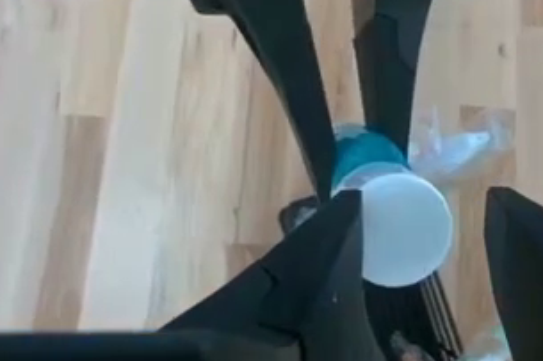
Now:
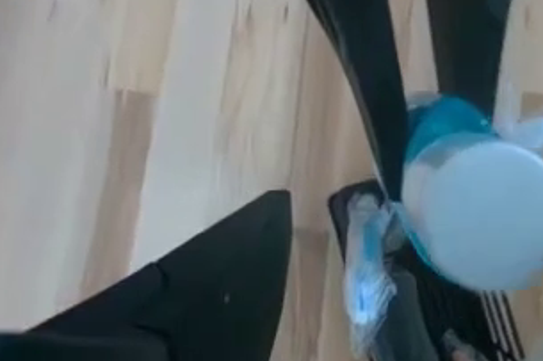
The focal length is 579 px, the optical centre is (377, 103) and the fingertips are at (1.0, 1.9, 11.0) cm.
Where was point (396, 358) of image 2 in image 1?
out of view
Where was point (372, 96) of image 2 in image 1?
[308, 128]
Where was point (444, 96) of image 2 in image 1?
[366, 130]
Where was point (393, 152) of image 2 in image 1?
[325, 176]
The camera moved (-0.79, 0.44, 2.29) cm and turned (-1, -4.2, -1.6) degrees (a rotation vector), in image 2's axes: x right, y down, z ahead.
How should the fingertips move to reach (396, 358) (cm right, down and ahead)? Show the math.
Same point in image 1: out of view, so can't triangulate
Depth ≈ 30.0 cm
Right of the camera = (x - centre x) · depth / focal length = (396 - 377) · 30.0 / 579 = 1.0 cm
Down from the camera = (y - centre y) · depth / focal length = (358 - 103) · 30.0 / 579 = 13.2 cm
Offset = (right, down, depth) - fingertips = (1.0, 13.2, 30.0) - (1.0, 1.9, 11.0) = (0.0, 11.3, 19.0) cm
If I closed now, would that point be between the fingertips? no
